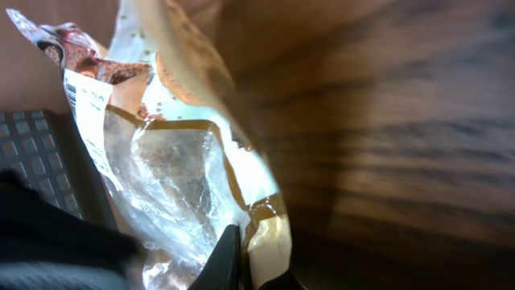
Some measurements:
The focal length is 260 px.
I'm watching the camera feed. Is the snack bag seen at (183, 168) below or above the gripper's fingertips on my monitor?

Above

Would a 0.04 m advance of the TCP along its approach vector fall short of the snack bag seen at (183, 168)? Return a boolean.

False

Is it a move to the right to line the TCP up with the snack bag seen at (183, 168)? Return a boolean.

False

